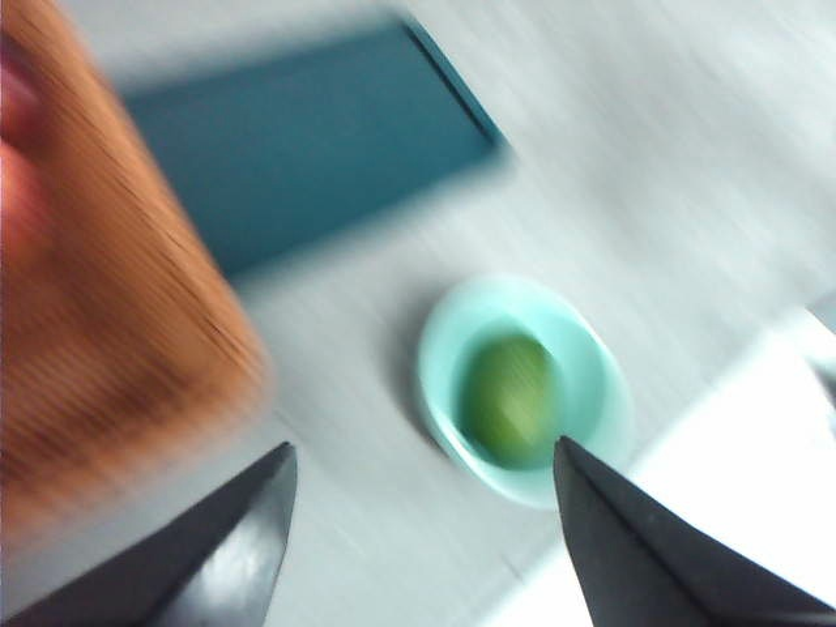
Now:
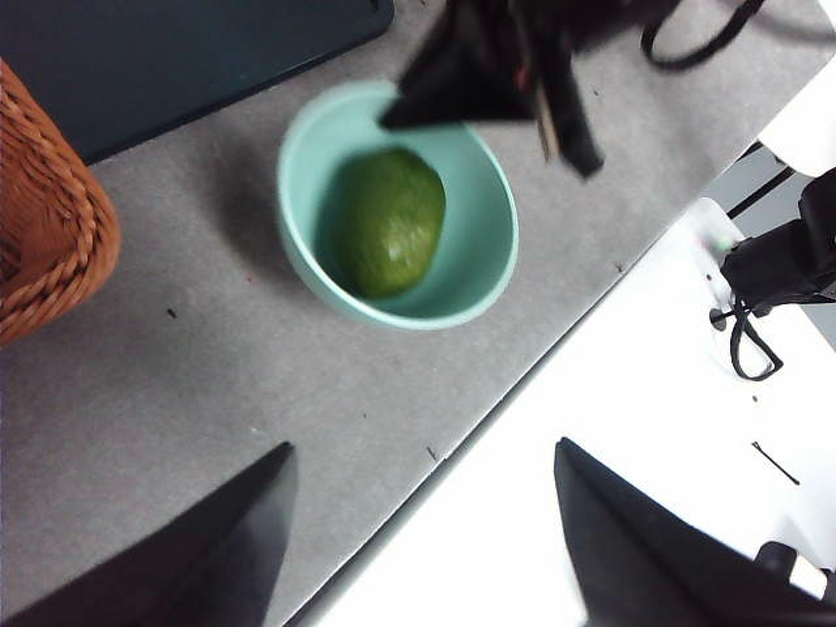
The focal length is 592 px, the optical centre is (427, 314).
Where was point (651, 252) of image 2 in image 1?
[745, 370]
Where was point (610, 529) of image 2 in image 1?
on the gripper
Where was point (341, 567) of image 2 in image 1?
out of view
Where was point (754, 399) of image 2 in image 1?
out of view
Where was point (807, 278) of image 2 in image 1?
out of view
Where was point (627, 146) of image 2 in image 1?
[721, 260]
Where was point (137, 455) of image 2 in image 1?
hidden
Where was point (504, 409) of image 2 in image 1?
hidden
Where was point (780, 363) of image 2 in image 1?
out of view
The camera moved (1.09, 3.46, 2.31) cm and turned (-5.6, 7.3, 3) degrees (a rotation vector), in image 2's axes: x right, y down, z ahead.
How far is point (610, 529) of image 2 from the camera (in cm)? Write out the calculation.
Match in image 1: it moves with the camera, so can't triangulate
Depth by eye ~ 9.1 cm
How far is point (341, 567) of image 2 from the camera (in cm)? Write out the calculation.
Match in image 1: out of view, so can't triangulate
Depth by eye ~ 30.1 cm
